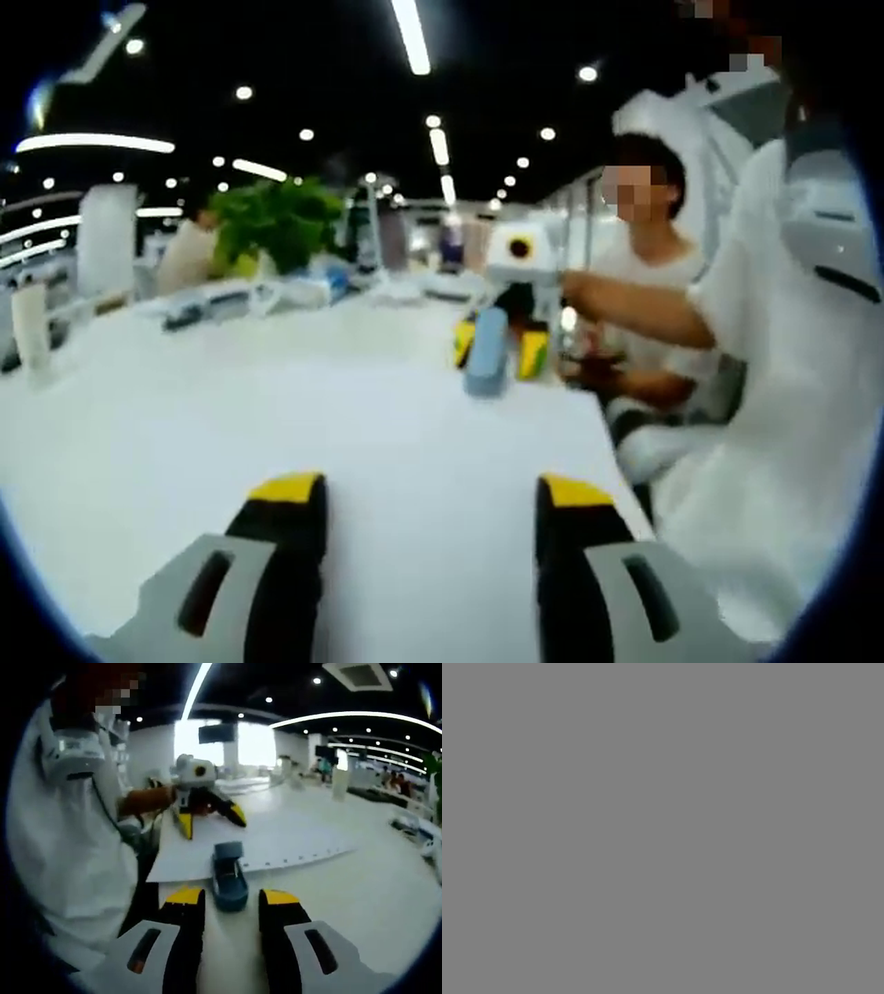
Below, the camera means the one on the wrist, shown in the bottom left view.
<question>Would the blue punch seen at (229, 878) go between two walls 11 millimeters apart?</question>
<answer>no</answer>
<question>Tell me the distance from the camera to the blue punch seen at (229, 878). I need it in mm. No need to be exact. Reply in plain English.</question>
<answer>The blue punch seen at (229, 878) lies at roughly 121 millimeters from the camera.</answer>
